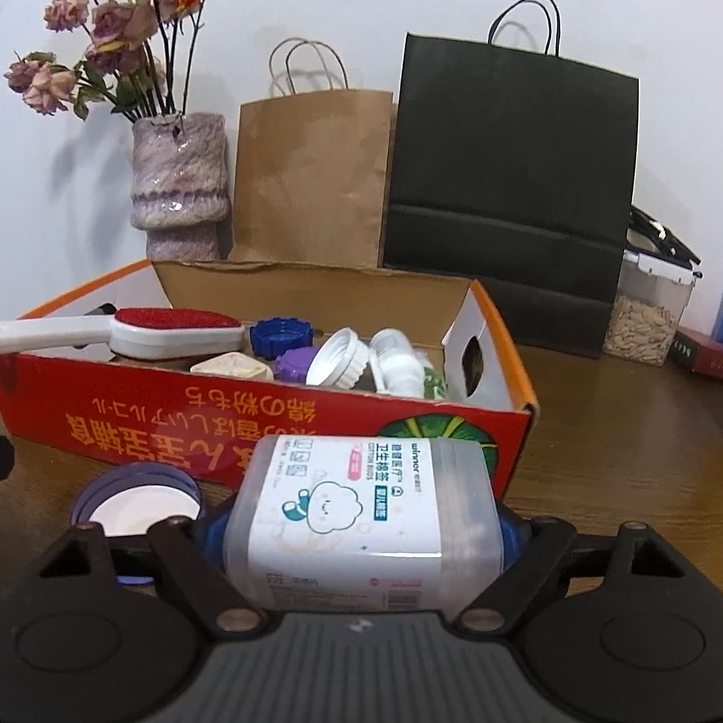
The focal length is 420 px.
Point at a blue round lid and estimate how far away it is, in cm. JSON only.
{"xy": [272, 337], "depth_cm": 32.9}
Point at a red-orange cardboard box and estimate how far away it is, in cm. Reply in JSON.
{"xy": [76, 400], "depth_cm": 18.5}
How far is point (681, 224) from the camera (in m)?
0.406
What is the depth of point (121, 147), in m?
0.505
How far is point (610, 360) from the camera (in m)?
0.409
